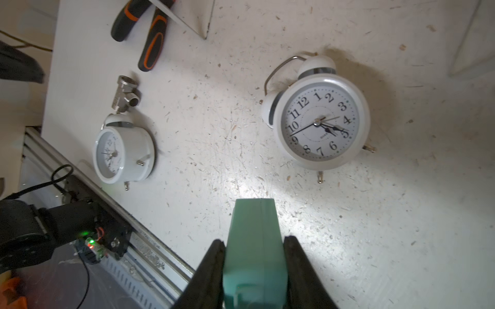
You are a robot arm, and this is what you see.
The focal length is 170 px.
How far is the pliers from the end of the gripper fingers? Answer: 342mm
